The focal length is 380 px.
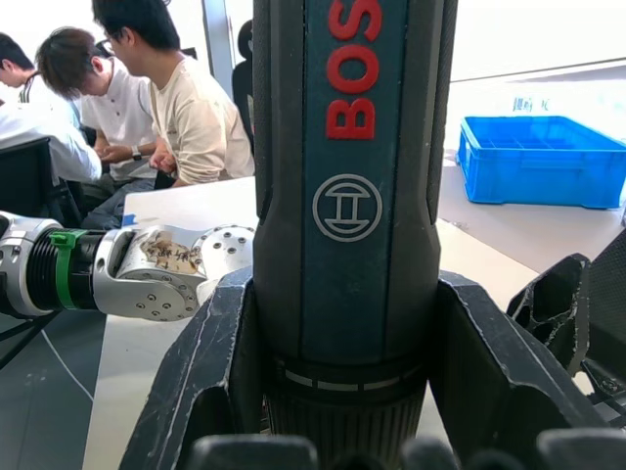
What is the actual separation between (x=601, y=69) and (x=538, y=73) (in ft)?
0.402

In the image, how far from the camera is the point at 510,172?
507mm

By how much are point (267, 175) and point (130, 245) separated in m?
0.235

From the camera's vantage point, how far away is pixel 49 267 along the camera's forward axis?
0.246 metres

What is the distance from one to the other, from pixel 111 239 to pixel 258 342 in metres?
0.224

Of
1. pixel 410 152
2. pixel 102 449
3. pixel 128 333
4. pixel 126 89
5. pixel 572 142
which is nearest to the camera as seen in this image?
pixel 410 152

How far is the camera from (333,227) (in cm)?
6.3

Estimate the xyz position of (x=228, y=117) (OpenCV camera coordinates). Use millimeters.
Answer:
(-257, -353, 1134)

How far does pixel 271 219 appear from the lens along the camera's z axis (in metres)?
0.067

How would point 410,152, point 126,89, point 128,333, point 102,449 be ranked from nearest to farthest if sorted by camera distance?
1. point 410,152
2. point 102,449
3. point 128,333
4. point 126,89

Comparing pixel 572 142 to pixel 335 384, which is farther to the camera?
pixel 572 142

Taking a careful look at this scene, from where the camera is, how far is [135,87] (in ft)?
4.856

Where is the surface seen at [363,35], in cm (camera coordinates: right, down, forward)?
(0.8, -3.1, 5.8)

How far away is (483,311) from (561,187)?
53.2cm

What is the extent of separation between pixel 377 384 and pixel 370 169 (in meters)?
0.040

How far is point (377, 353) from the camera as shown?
6.9cm

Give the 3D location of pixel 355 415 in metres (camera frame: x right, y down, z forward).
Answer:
(0.008, 0.035, 0.074)

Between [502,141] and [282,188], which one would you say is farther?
[502,141]

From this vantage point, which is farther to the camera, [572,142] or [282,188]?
[572,142]

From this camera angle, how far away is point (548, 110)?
1.003 metres

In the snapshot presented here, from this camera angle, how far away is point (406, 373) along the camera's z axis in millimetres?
73

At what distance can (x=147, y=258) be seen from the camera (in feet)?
0.829

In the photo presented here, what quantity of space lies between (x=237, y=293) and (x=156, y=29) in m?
1.187
